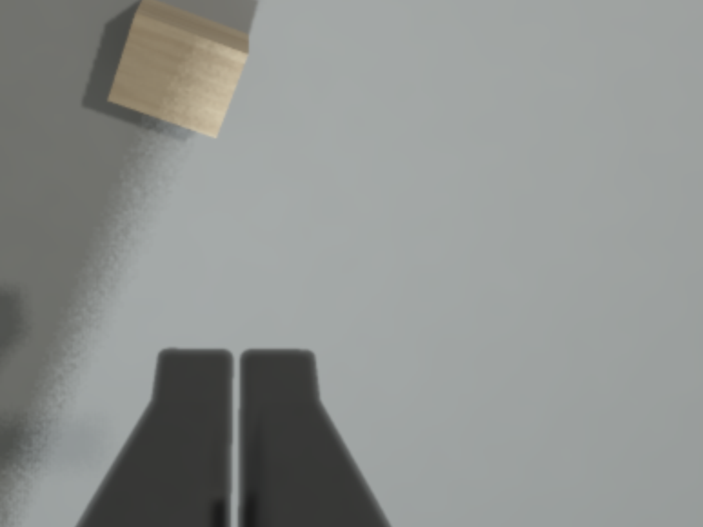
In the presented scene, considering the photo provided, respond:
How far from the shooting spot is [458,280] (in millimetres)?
251

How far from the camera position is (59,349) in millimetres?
251

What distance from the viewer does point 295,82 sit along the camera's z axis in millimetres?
217

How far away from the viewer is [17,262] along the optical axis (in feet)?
0.773

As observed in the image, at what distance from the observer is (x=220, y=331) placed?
0.253 metres

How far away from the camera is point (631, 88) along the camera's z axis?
8.93 inches

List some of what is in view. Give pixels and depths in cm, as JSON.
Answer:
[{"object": "block", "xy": [178, 68], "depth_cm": 19.6}]

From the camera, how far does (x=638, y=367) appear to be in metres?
0.272

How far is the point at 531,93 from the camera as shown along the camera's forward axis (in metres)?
0.225
